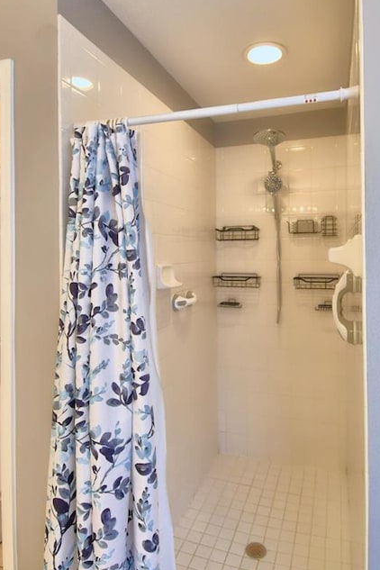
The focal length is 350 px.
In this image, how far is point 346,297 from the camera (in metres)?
1.39

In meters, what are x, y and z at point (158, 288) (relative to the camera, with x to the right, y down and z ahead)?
(-0.14, 0.00, 1.68)

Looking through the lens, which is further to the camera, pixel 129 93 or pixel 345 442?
pixel 345 442

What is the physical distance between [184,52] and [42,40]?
78cm

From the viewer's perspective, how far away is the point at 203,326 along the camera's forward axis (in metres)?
2.35

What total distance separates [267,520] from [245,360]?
0.92 metres

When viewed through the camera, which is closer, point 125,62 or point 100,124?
point 100,124

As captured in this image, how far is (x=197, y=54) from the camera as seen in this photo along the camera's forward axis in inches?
65.1

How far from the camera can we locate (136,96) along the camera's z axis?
1.55 metres

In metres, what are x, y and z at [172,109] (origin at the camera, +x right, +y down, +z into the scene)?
(-0.10, -1.01, 1.92)

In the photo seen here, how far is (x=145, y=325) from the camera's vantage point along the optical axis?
111 cm

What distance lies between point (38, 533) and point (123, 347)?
713mm

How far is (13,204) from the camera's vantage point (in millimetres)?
1214

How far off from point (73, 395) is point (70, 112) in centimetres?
92

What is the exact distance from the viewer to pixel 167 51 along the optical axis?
1642 mm

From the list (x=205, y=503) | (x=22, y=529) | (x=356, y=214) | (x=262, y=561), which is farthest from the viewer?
(x=205, y=503)

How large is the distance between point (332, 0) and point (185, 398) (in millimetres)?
2027

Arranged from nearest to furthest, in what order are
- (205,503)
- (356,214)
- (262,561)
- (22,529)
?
(356,214)
(22,529)
(262,561)
(205,503)

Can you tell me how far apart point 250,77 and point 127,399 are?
178 centimetres

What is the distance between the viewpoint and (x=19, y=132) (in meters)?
1.18

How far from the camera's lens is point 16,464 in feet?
4.23

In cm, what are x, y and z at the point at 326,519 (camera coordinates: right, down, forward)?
(74, 123, 200)

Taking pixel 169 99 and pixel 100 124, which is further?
pixel 169 99
